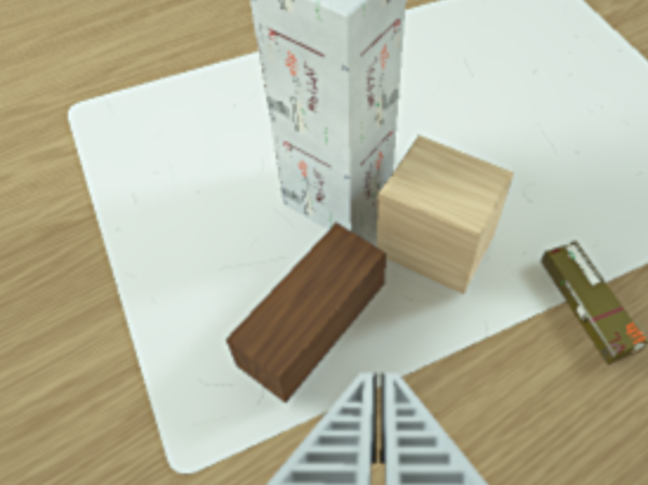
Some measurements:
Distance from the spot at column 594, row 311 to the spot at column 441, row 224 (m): 0.09
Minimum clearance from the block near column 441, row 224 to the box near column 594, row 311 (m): 0.03
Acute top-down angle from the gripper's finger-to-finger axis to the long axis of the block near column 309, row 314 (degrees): 55
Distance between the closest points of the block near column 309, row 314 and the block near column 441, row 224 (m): 0.01
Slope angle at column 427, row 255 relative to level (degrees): 90
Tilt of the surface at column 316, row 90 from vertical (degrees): 0
